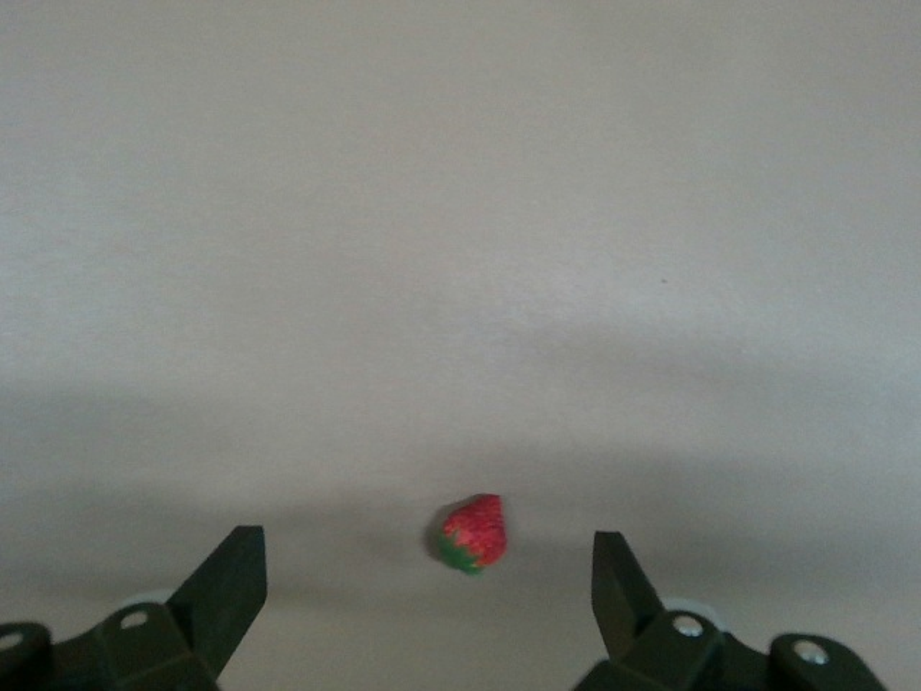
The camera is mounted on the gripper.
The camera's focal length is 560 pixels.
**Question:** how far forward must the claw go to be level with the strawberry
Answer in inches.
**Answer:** 3.3 inches

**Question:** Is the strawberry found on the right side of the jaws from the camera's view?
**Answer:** yes

